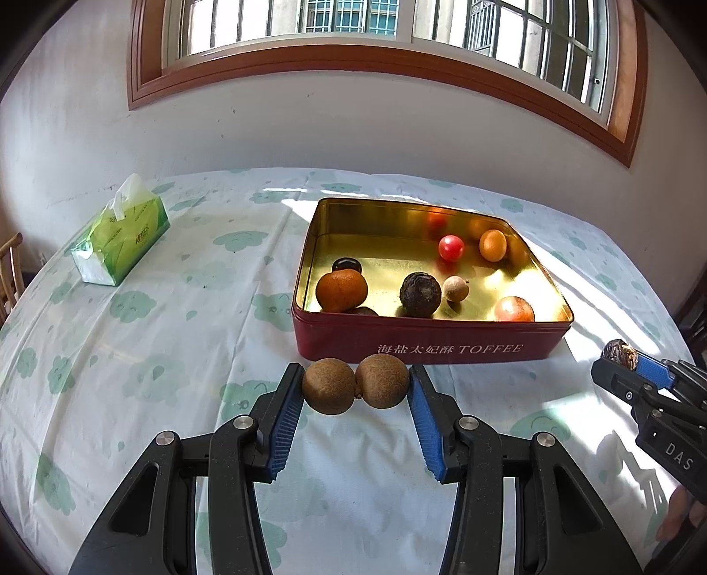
What distance is there between the red toffee tin at (424, 345) and the longan at (455, 289)? I need it in cm. -> Somewhere around 8.2 cm.
What distance is there between the dark passion fruit at (420, 294) and the red tomato at (451, 248)? I need it in cm. -> Somewhere around 9.5 cm.
What distance is there between the surface at (427, 166) and the surface at (344, 278)? I need it in cm. -> Somewhere around 51.9 cm.
What distance is there between the surface at (219, 504) and the surface at (524, 349)? I need it in cm. -> Somewhere around 22.9 cm.
What distance is there between the surface at (457, 314) and the surface at (264, 135)? I need it in cm. -> Somewhere around 60.4 cm.
